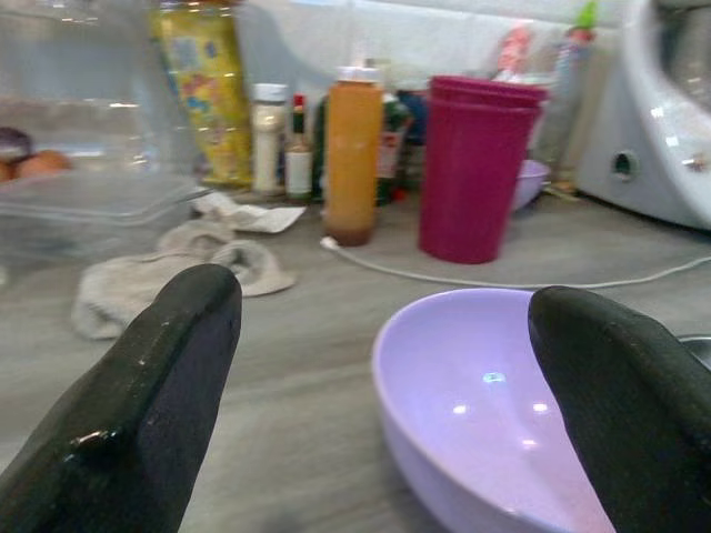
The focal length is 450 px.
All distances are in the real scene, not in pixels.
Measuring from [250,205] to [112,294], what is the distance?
23.5 centimetres

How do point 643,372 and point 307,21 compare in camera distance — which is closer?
point 643,372

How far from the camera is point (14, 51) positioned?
469 mm

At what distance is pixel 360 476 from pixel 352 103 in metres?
0.299

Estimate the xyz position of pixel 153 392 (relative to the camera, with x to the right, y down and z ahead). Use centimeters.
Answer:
(-2.8, 1.7, 6.0)

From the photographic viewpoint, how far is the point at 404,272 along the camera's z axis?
38.8 centimetres

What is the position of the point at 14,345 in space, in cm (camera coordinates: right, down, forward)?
(-20.0, 4.7, 25.9)

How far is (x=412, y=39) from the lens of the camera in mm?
635

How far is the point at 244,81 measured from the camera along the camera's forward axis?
528 mm

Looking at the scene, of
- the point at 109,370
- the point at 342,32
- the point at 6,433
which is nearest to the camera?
the point at 109,370

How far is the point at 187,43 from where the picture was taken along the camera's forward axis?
0.485 m

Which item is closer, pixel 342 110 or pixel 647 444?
pixel 647 444

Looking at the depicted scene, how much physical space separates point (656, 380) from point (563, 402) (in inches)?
1.09

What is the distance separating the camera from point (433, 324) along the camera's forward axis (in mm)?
219

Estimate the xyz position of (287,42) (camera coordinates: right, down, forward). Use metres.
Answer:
(-0.095, -0.296, 0.591)

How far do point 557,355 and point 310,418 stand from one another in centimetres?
16.0

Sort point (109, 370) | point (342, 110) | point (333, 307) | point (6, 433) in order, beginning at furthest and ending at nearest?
point (342, 110), point (333, 307), point (6, 433), point (109, 370)

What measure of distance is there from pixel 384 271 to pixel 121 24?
40.0 centimetres

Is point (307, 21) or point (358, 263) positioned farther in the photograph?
point (307, 21)

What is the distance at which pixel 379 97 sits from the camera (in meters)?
0.393

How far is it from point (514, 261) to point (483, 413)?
0.822ft

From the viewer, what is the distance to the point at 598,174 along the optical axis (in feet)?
2.069

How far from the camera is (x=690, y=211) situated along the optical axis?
19.94 inches
